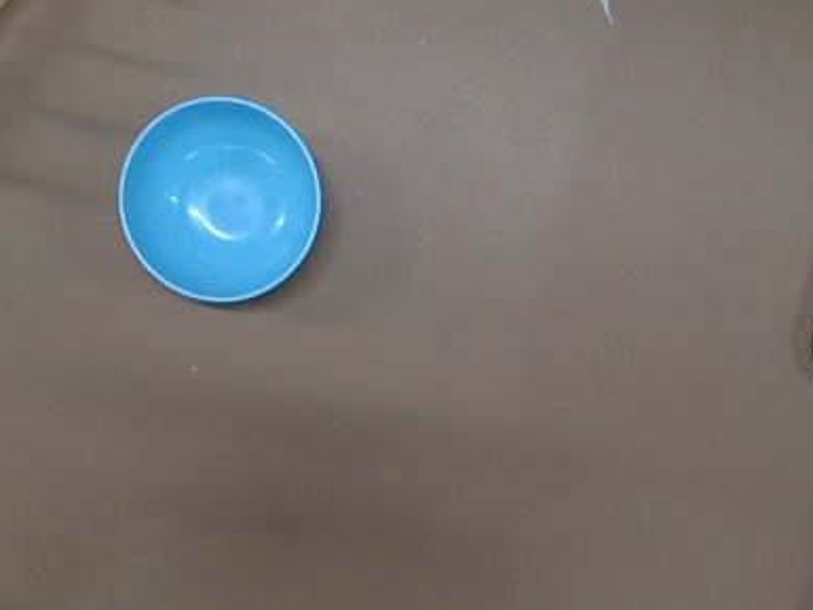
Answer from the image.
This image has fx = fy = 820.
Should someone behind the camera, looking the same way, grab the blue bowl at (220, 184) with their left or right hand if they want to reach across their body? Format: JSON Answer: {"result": "right"}
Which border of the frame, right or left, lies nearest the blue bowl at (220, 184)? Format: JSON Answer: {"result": "left"}
